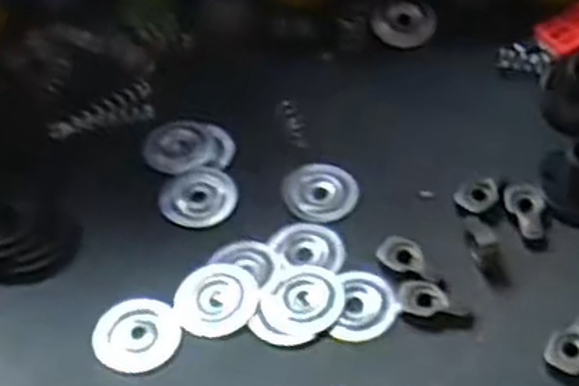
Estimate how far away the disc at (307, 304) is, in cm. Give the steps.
Edges: (260, 300), (344, 300)
True size ≈ 3.6 cm
Apparent size = 344 - 260 = 84 px
Focal length ≈ 910 px
Distance from the camera = focal length × true size / apparent size = 910 × 3.6 / 84 = 39.0 cm
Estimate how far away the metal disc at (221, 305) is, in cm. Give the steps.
Edges: (172, 300), (258, 300)
True size ≈ 3.7 cm
Apparent size = 258 - 172 = 86 px
Distance from the camera = focal length × true size / apparent size = 910 × 3.7 / 86 = 39.2 cm
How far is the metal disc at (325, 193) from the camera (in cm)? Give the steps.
Edges: (281, 193), (360, 193)
True size ≈ 3.7 cm
Apparent size = 360 - 281 = 79 px
Distance from the camera = focal length × true size / apparent size = 910 × 3.7 / 79 = 42.6 cm
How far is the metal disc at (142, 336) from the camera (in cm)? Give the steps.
Edges: (91, 335), (183, 335)
True size ≈ 3.9 cm
Apparent size = 183 - 91 = 92 px
Distance from the camera = focal length × true size / apparent size = 910 × 3.9 / 92 = 38.6 cm
